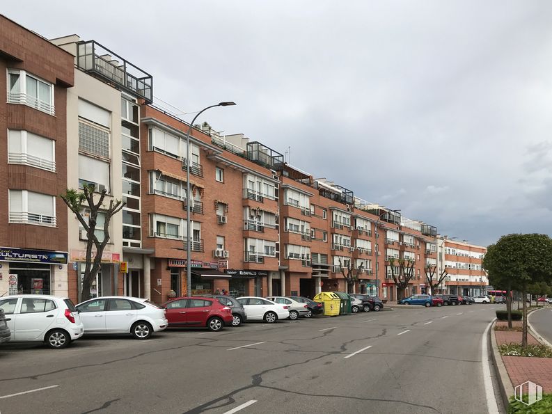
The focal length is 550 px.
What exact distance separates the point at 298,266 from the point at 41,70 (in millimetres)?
33358

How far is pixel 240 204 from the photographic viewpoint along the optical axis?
44.6 metres

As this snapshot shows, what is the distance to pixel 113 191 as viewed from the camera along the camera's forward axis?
29562 millimetres

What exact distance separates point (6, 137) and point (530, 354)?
69.7 feet

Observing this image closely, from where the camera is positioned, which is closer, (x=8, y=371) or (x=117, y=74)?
(x=8, y=371)

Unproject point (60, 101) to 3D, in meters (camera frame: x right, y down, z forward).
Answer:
(-10.23, -4.98, 26.27)

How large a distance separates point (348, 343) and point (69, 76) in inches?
731

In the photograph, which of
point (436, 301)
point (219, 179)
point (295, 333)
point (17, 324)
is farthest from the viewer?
point (436, 301)

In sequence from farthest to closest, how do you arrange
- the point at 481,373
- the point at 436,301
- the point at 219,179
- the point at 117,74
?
the point at 436,301, the point at 219,179, the point at 117,74, the point at 481,373

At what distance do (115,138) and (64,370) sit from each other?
67.4ft

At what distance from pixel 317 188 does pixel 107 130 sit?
35799 mm

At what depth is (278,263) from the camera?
4912cm

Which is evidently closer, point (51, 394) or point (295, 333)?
point (51, 394)

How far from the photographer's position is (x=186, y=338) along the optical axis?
62.4ft

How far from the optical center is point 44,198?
24.7 metres

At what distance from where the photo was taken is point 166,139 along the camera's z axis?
114 feet

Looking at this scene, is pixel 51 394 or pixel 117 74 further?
pixel 117 74

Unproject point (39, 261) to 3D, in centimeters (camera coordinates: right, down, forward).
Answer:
(-1022, 238, 2394)

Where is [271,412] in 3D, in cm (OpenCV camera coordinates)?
(-7, 282, 761)

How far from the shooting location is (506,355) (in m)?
13.0

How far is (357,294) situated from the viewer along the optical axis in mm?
47344

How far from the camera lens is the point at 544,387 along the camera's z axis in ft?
28.2

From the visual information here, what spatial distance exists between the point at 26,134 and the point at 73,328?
11.7m
